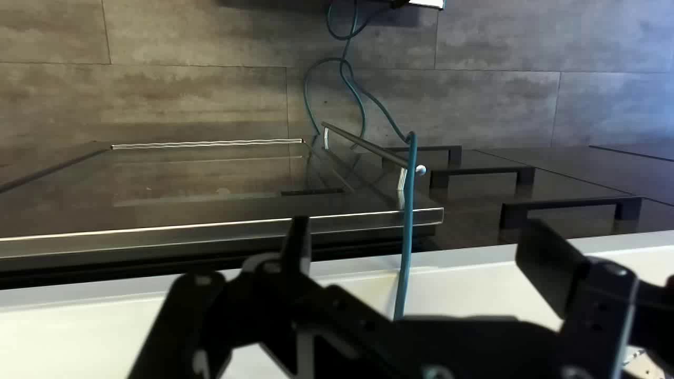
Question: which of the surface at (360, 76) and the surface at (117, 191) does the camera see from farther away
A) the surface at (360, 76) B) the surface at (117, 191)
Answer: A)

Question: Which has the larger depth value, the surface at (517, 42) or the surface at (88, 117)?
A) the surface at (517, 42) B) the surface at (88, 117)
Answer: A)

Question: Is the surface at (639, 40) farther from the camera than the surface at (330, 105)?
A) No B) Yes
Answer: B)

Question: Let me know whether the surface at (581, 118) is farther from the camera than 210 centimeters.
A) No B) Yes
Answer: A)

Question: how far away is the surface at (88, 117) from the surface at (639, 40)
A) 137 centimeters B) 65 centimeters
Answer: A)

